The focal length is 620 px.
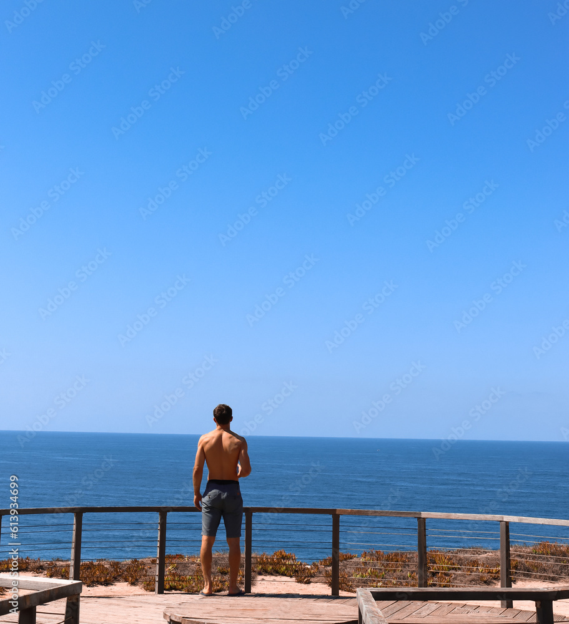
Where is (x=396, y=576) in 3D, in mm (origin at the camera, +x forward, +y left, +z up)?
(14000, -2550, -6014)

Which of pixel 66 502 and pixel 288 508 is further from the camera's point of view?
pixel 66 502

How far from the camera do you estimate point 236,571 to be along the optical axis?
21.1ft

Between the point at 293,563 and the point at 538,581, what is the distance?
514 centimetres

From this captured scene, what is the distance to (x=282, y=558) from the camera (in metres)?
13.7

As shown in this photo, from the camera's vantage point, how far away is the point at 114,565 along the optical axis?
13.4 meters

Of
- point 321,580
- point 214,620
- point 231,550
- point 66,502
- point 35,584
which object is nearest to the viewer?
point 35,584

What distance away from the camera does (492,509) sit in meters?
62.2

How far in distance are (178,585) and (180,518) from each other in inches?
2128

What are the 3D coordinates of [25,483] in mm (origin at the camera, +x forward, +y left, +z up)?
(75875, 31789, -21154)

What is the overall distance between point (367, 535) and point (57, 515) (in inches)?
1330

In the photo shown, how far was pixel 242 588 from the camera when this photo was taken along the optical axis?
946 cm

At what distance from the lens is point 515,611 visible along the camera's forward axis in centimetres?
596

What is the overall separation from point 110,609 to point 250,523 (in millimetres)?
1737

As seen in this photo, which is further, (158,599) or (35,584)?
(158,599)

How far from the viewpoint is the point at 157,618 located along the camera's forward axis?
5926 millimetres

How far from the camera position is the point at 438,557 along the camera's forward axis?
15.0m

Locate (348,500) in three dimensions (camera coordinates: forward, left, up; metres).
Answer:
(66.88, -6.97, -20.40)

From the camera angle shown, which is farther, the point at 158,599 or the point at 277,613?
the point at 158,599

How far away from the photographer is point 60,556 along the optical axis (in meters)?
33.6

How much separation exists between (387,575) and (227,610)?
31.8 feet

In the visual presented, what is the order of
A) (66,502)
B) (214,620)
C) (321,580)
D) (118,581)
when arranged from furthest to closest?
(66,502), (321,580), (118,581), (214,620)

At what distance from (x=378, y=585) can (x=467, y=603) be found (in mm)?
3265
